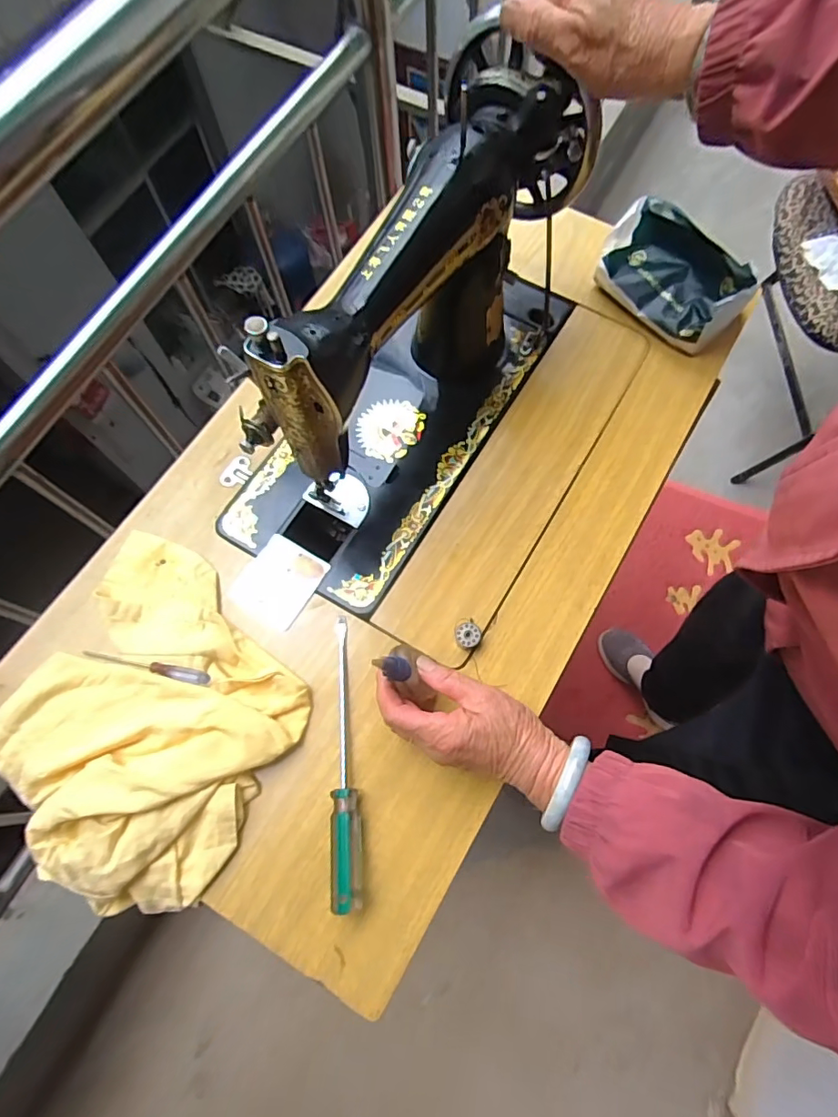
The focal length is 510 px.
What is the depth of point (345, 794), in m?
0.411
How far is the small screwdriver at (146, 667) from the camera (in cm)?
43.7
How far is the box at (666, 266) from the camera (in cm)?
53.4
